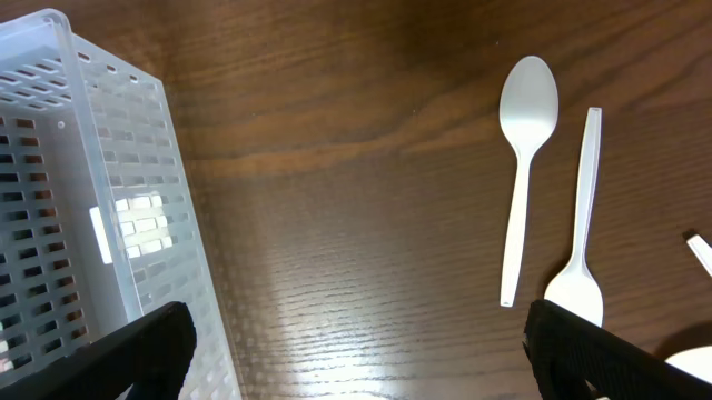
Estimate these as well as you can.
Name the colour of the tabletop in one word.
Brown
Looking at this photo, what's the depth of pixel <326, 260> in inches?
about 10.3 inches
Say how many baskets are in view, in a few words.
One basket
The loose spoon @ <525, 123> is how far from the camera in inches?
about 9.3 inches
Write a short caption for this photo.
Plastic spoons and a basket on a wooden table
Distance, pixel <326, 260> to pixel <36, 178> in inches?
about 8.8 inches
